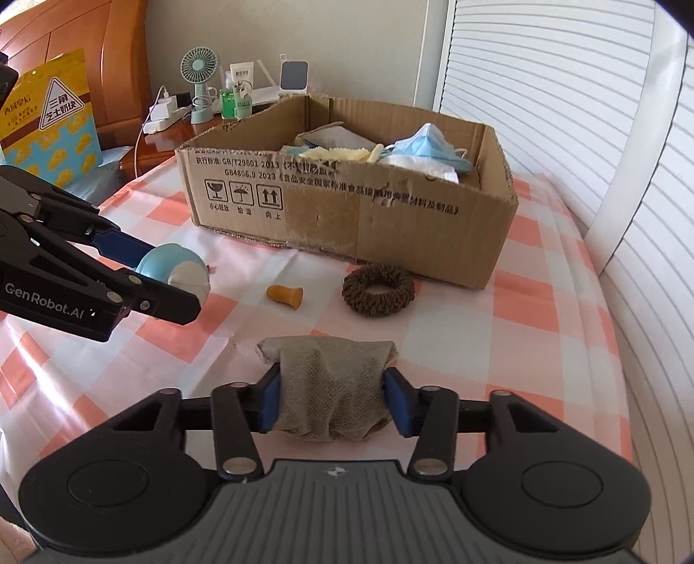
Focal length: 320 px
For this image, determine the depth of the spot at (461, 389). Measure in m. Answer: Depth: 0.175 meters.
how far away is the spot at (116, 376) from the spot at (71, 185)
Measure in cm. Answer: About 68.1 centimeters, straight-line.
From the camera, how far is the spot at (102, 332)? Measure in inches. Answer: 4.0 inches or so.
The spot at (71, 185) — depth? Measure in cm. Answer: Close to 53.1 centimeters.
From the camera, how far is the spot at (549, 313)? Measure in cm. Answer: Estimated at 21.5 centimeters.
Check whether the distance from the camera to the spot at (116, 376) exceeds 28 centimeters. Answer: No.
